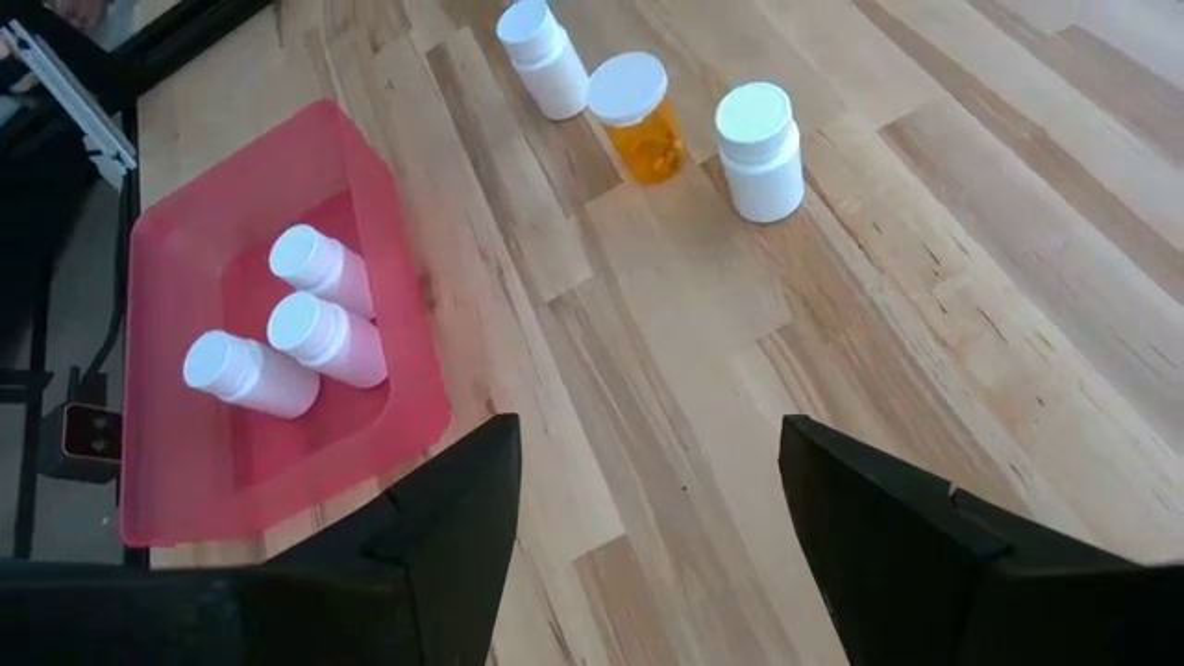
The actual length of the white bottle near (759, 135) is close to 7 cm.
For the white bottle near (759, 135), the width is 4 cm.
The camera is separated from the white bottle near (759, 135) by 28 cm.
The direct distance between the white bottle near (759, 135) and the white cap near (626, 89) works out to 8 cm.
